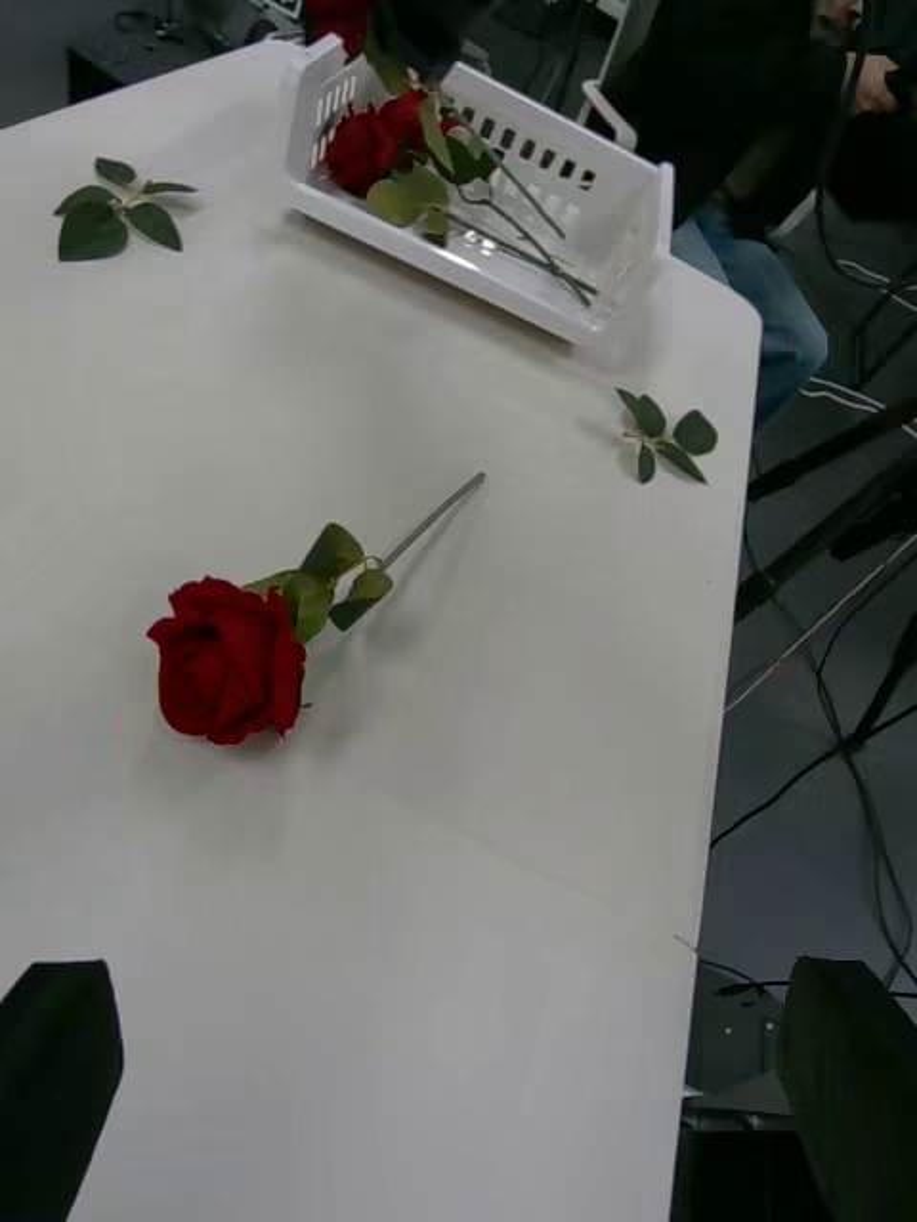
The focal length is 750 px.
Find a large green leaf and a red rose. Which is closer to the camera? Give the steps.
Large green leaf: pixel (85, 231), depth ~ 58.0 cm
Red rose: pixel (224, 663), depth ~ 33.9 cm
Compare the depths: 33.9 < 58.0
Answer: red rose
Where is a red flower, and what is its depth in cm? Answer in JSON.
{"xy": [352, 23], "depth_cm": 55.2}
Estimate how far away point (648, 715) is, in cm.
50.5
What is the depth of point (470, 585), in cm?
51.5
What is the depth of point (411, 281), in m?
0.721
